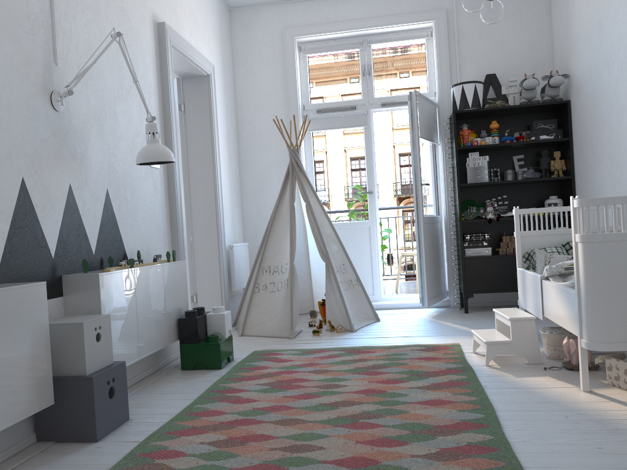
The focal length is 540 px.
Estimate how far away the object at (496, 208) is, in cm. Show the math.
Opposite edges: (484, 213), (511, 213)
True size ~ 24.0 cm
Size in the image = 511 - 484 = 27 px
Distance = focal length * true size / size in the image = 540 * 24.0 / 27 = 480.0 cm
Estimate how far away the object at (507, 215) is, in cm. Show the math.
Opposite edges: (497, 214), (515, 214)
True size ~ 14.9 cm
Size in the image = 515 - 497 = 18 px
Distance = focal length * true size / size in the image = 540 * 14.9 / 18 = 447.0 cm
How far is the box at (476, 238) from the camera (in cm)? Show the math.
Opposite edges: (462, 239), (490, 239)
True size ~ 23.5 cm
Size in the image = 490 - 462 = 28 px
Distance = focal length * true size / size in the image = 540 * 23.5 / 28 = 453.2 cm
